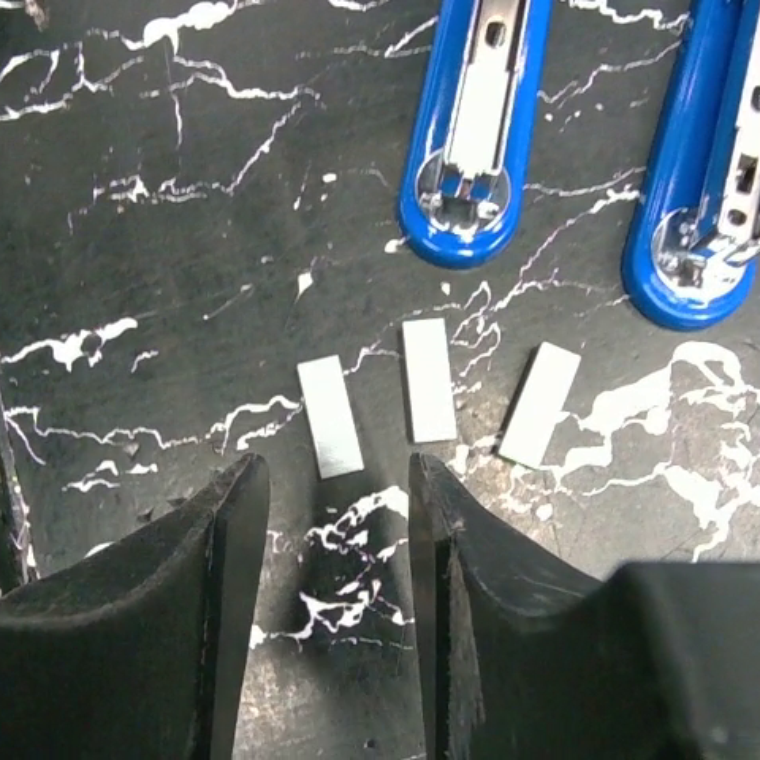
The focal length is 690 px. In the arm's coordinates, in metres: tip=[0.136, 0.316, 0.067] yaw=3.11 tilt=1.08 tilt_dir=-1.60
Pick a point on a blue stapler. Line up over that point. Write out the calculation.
Blue stapler: at (711, 198)
Going straight down, the gripper lands at: (343, 484)
Gap right in the image: about 0.103 m
Gap up in the image: about 0.074 m
Image right, in the arm's axes = (cos(yaw), sin(yaw)) = (cos(3.11), sin(3.11)) = (-1.000, 0.032)
Image up, in the arm's axes = (-sin(yaw), cos(yaw)) = (-0.032, -1.000)
Move = gap right * image right + gap up * image up = 0.103 * (-1.000, 0.032) + 0.074 * (-0.032, -1.000) = (-0.105, -0.071) m
Target = tip + move = (0.136, 0.316) + (-0.105, -0.071) = (0.031, 0.245) m
Length of the move = sqrt((-0.105)^2 + (-0.071)^2) = 0.127 m
Lined up already (within 0.02 m)? 0.127 >= 0.02, so no
